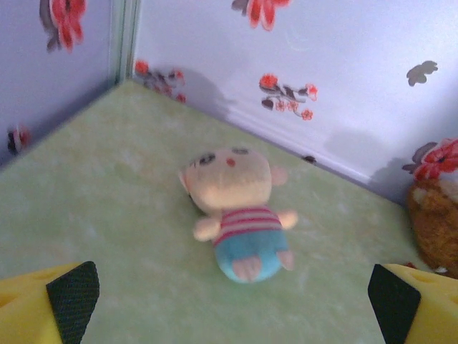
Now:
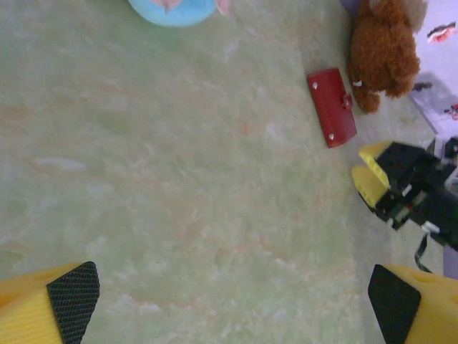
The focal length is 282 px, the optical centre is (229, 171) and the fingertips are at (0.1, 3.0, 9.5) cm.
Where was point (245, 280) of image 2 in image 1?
out of view
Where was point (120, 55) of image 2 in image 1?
[221, 313]
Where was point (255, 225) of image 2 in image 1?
out of view
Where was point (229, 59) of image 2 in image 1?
[303, 287]
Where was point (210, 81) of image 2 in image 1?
[291, 313]
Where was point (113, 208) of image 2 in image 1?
out of view
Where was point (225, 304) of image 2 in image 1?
out of view
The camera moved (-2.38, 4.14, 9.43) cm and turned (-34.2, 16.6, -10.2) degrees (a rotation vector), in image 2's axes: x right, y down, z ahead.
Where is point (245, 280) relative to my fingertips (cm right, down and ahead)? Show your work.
Same point in image 1: out of view, so can't triangulate
Depth by eye ≈ 27.8 cm
Right of the camera = (x - centre x) * depth / focal length = (245 - 229) * 27.8 / 282 = 1.6 cm
Down from the camera = (y - centre y) * depth / focal length = (280 - 171) * 27.8 / 282 = 10.7 cm
From the fingertips = (right, down, depth) - fingertips = (1.6, 10.7, 27.8) - (0.1, 3.0, 9.5) = (1.5, 7.7, 18.3) cm
Between the fingers? no
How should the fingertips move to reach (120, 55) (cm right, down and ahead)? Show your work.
Same point in image 1: (221, 313)
Lens distortion: small
Corrected for the turn = (221, 313) rotated by (34.2, -16.6, 10.2) degrees = (130, 126)
Parallax in y = 126 - 55 = 71 px
Pixels from centre = 126 - 171 = -45 px
Depth = (focal length * move down - pixels from centre * move ahead) / parallax = (282 * 4.14 - (-45) * 9.43) / 71 = (1167.48 - (-424.35)) / 71 = 1591.83 / 71 = 22.4 cm
Right of the camera = (x - centre x) * depth / focal length = (120 - 229) * 22.4 / 282 = -8.7 cm
Down from the camera = (y - centre y) * depth / focal length = (55 - 171) * 22.4 / 282 = -9.2 cm
From the fingertips = (right, down, depth) - fingertips = (-8.7, -9.2, 22.4) - (0.1, 3.0, 9.5) = (-8.8, -12.2, 12.9) cm
Between the fingers? no
